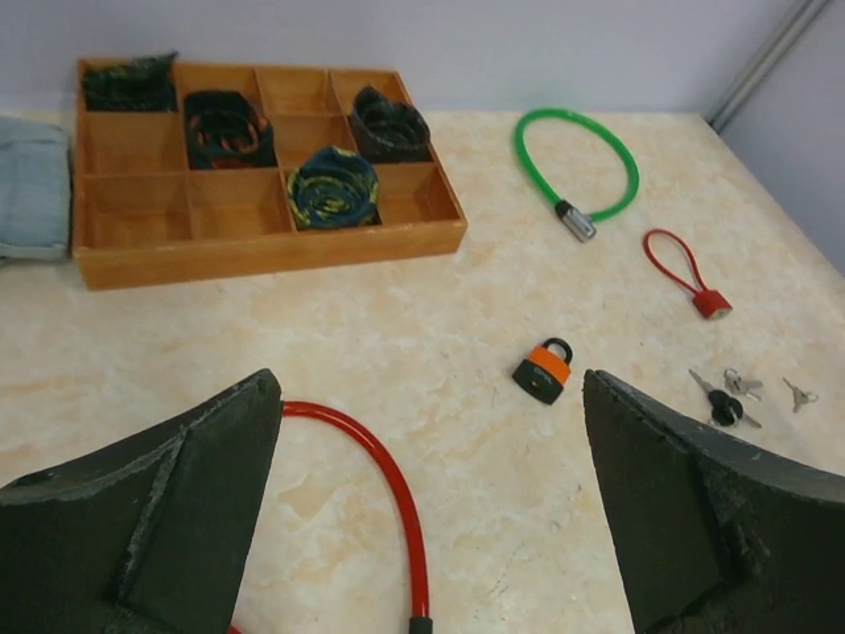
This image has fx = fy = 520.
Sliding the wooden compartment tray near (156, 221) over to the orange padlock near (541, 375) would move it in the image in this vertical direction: down.
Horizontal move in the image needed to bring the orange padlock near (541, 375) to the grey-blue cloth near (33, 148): left.
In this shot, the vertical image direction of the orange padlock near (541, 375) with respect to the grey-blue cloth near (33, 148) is down.
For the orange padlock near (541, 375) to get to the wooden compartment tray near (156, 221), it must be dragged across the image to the left.
